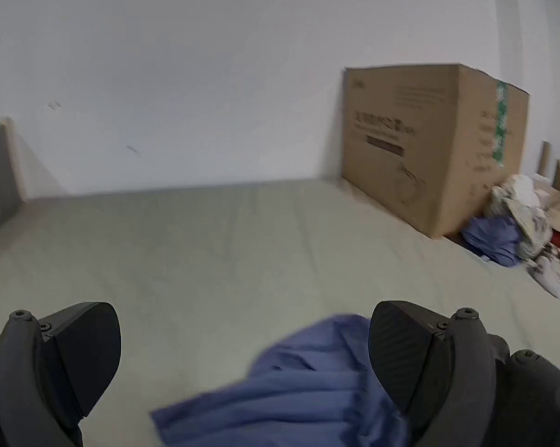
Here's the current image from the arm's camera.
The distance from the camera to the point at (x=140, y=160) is 938 millimetres.
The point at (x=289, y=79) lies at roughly 968 millimetres from the camera.
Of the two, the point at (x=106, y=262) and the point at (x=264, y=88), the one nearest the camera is the point at (x=106, y=262).
